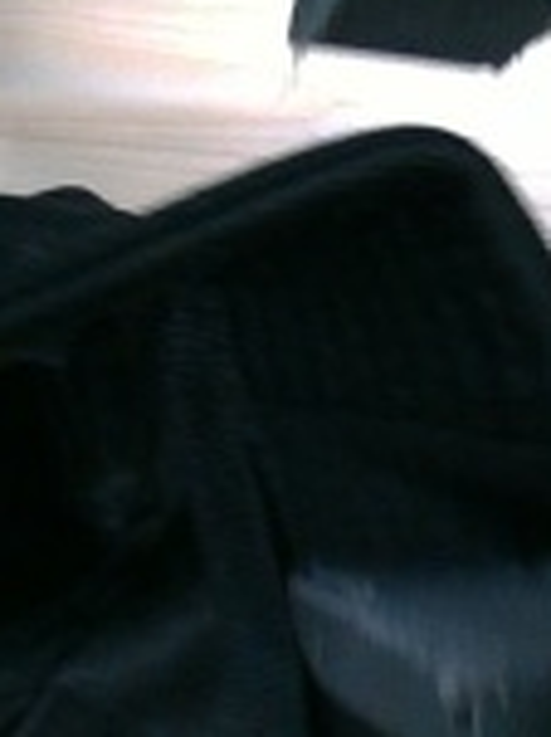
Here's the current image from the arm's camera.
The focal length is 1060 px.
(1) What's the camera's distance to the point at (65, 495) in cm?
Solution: 23.2
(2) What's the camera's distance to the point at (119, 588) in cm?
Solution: 22.0
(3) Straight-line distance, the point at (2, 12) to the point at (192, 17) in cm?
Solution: 6.4
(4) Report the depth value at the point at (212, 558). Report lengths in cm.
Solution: 20.6
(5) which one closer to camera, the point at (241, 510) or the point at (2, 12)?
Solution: point at (241, 510)
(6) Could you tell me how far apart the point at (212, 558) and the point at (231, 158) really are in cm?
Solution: 8.3
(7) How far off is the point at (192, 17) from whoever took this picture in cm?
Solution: 23.4
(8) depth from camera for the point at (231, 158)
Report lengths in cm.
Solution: 22.5
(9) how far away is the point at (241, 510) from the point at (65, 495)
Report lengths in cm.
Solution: 4.9
